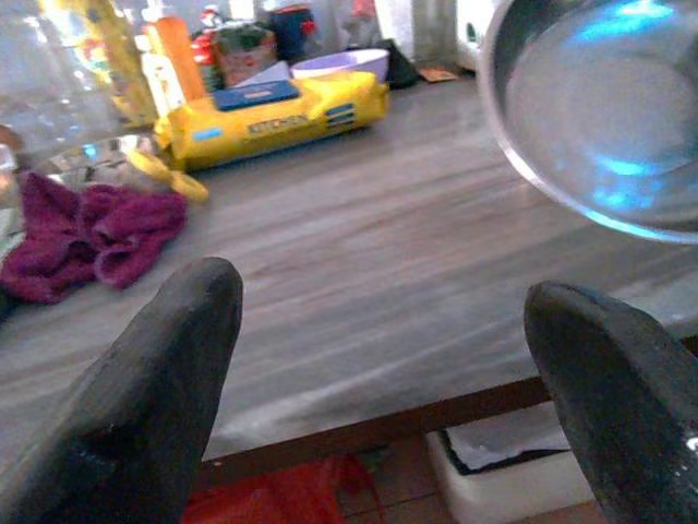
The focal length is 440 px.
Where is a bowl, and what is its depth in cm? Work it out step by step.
Pixel: (369, 60)
Edge pixels: (293, 66), (387, 66)
Span in pixels = 387 - 293 = 94 px
True span ~ 13.4 cm
Depth = focal length * true span / span in pixels = 440 * 13.4 / 94 = 62.7 cm
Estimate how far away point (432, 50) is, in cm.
73.0
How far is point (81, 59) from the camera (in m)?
0.61
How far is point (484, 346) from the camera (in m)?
0.20
